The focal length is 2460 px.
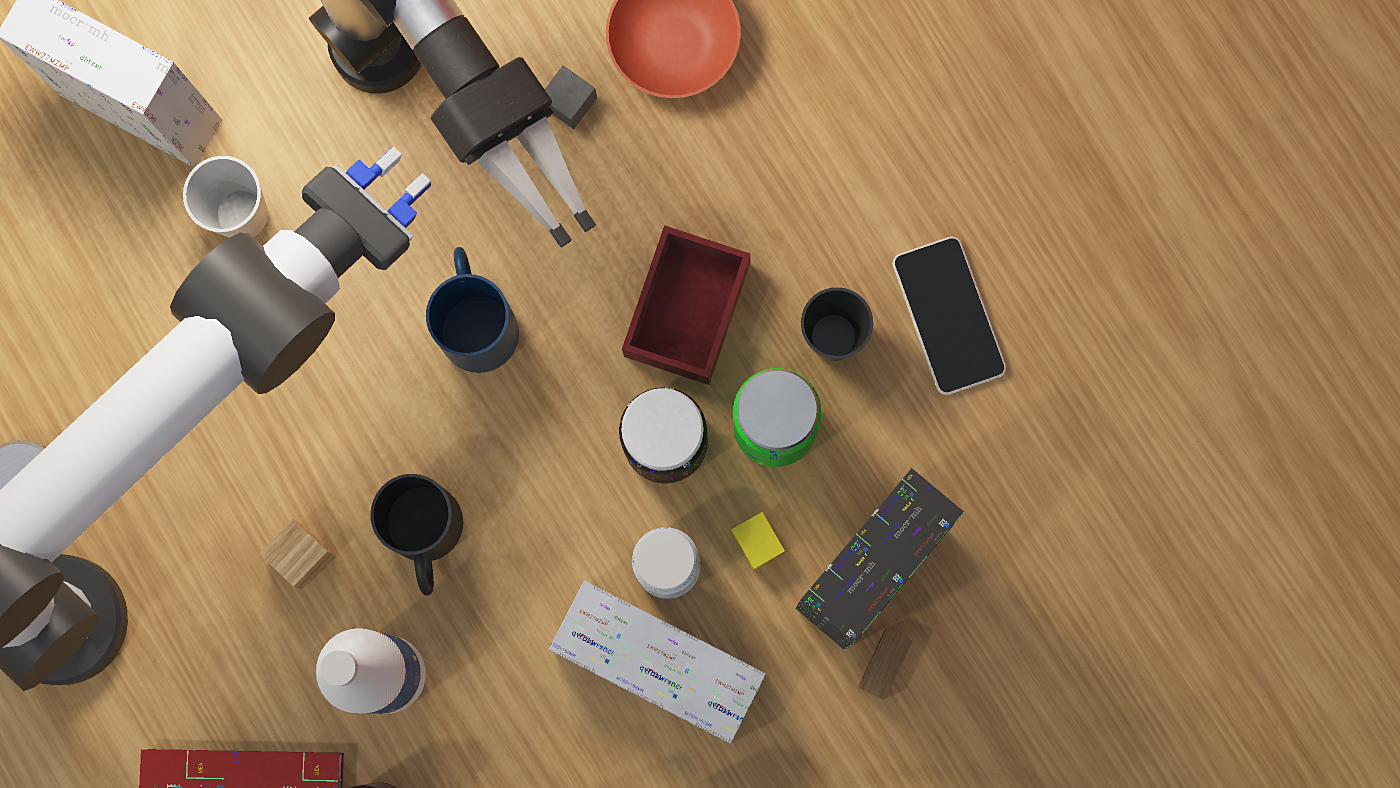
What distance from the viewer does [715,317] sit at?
243.6cm

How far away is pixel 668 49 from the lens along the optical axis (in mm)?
2472

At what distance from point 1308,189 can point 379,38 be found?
92.9cm

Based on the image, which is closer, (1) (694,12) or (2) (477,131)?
(2) (477,131)

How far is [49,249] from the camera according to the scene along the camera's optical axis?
245.7 cm

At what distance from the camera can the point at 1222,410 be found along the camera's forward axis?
2.420m

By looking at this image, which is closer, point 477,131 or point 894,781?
point 477,131

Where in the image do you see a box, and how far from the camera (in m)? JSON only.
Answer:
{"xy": [111, 76], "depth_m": 2.253}

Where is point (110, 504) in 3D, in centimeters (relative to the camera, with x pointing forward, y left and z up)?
(207.5, 49.8, -9.3)

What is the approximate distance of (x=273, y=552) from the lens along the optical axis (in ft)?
7.768

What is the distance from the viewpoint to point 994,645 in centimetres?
239.3

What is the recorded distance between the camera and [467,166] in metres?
2.463

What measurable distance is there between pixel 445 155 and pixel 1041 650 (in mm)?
768

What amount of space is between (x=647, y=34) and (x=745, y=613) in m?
0.590

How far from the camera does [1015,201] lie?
8.041 ft

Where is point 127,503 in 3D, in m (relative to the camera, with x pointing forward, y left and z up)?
(2.423, 0.565, -0.108)

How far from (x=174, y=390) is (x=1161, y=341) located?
97.0cm
